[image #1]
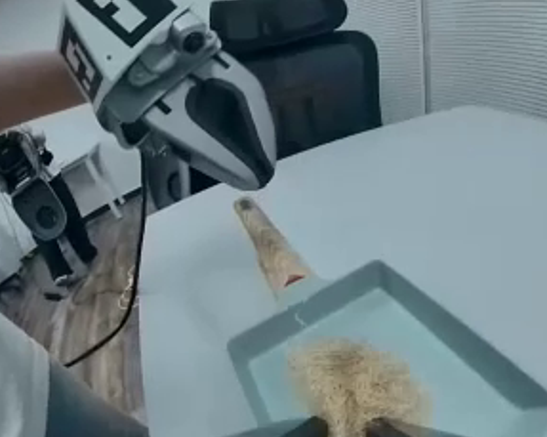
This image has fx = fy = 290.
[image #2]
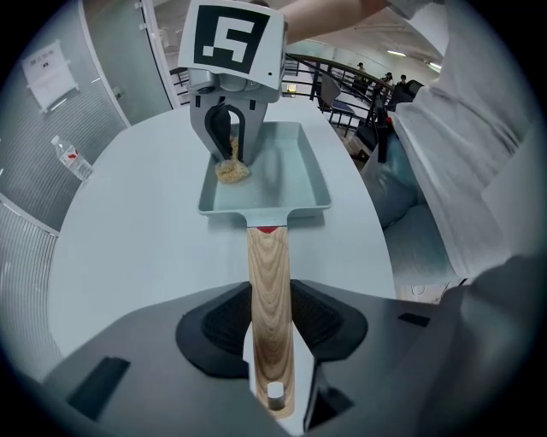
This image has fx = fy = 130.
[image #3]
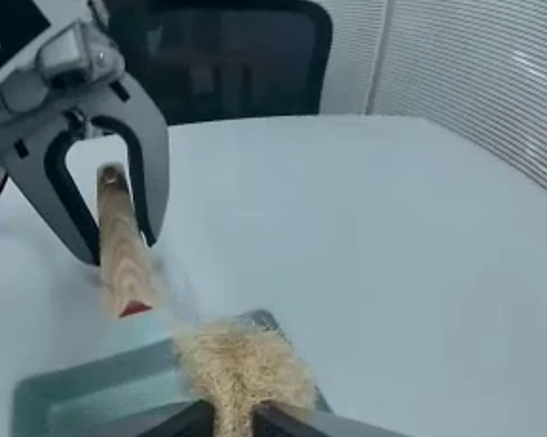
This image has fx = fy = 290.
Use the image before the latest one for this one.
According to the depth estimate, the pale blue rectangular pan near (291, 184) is 19.2 cm from the camera.
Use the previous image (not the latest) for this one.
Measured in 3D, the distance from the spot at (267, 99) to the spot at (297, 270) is 19.2 cm.
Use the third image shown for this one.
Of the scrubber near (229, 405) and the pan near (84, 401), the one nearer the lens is the scrubber.
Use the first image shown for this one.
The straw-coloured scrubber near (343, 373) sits 10.2 cm from the camera.
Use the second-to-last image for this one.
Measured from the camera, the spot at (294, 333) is 11.2 cm away.
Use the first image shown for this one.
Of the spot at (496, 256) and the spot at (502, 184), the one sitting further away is the spot at (502, 184).
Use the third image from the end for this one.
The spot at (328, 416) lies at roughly 9.3 cm from the camera.
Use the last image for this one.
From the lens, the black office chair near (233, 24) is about 53.4 cm away.
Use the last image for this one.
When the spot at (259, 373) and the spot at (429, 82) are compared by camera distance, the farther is the spot at (429, 82).
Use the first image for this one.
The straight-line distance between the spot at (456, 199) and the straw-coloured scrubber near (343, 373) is 31.5 cm.
